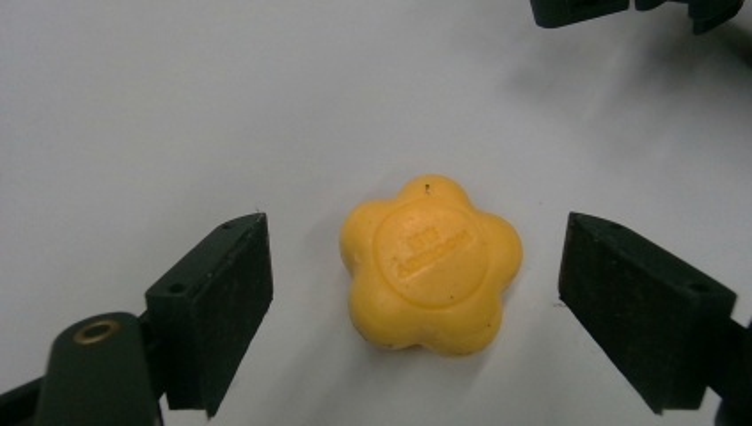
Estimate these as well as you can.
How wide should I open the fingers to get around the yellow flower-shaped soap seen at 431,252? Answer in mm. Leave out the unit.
60

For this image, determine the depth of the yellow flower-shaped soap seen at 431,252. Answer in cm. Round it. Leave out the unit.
13

